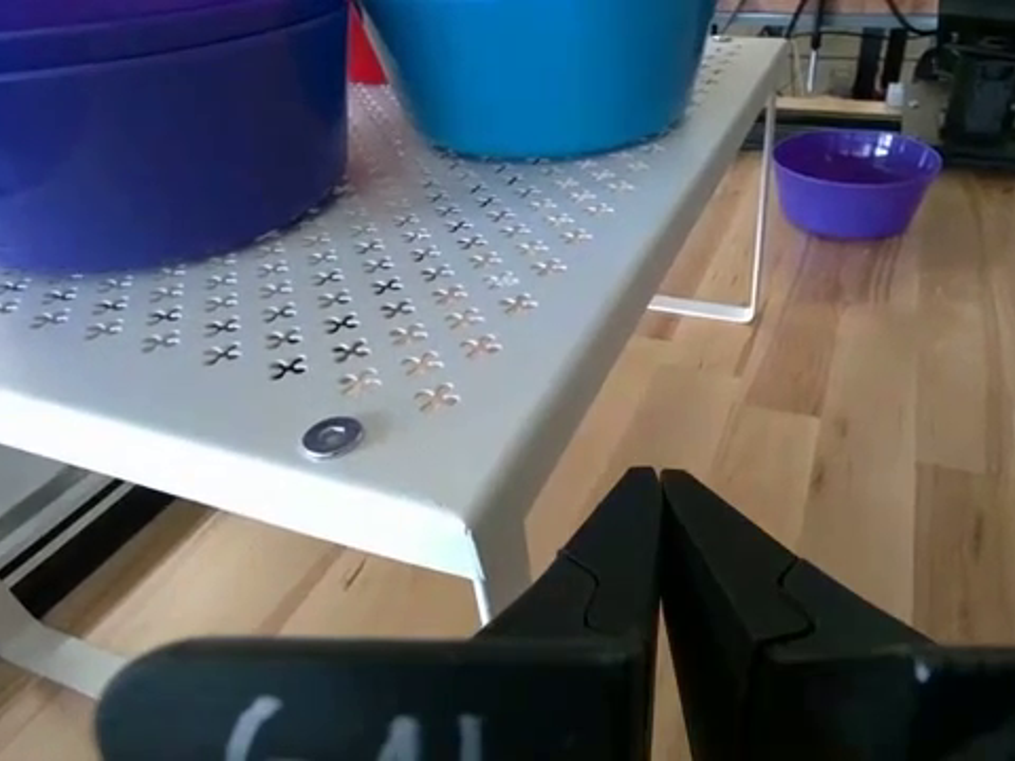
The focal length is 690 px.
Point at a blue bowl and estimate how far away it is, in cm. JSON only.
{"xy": [531, 77], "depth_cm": 19.2}
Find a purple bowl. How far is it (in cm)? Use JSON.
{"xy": [838, 210], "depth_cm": 47.7}
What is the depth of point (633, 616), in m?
0.06
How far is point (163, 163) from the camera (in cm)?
15.2
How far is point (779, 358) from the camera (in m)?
0.39
